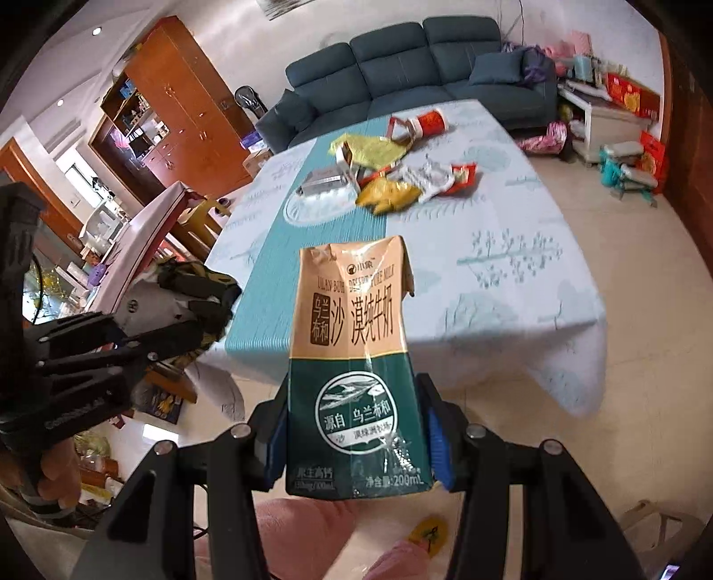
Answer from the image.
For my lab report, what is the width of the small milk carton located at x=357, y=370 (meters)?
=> 0.046
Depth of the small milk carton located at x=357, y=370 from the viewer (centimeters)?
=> 9.7
